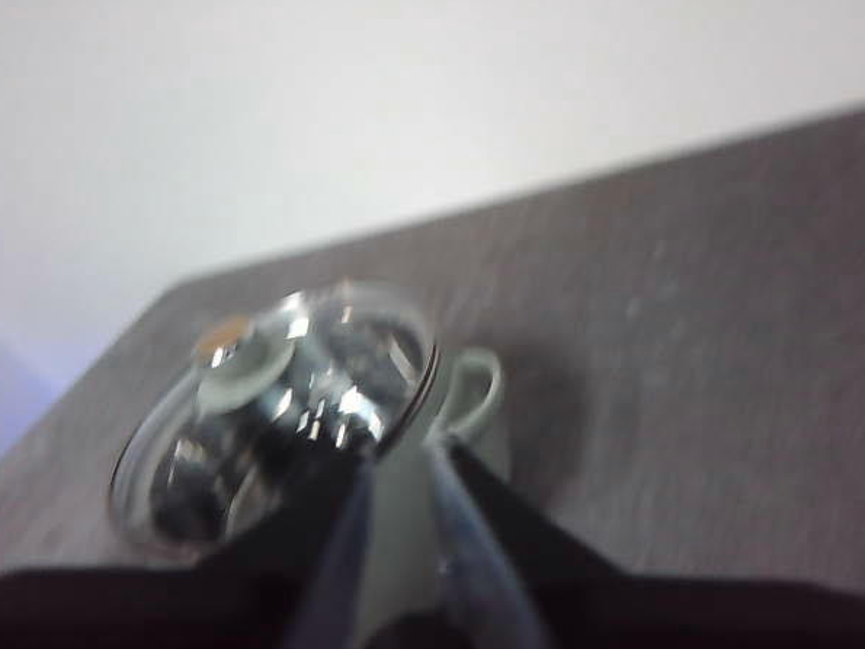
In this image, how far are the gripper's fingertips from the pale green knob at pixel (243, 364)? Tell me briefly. Roughly 37.4 centimeters.
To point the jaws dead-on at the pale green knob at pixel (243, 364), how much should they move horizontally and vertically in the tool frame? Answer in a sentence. You'd move 12.2 centimeters left and 13.1 centimeters down.
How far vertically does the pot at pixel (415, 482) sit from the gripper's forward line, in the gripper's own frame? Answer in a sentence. That's 14.1 centimeters down, gripper frame.
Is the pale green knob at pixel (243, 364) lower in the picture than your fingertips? No.
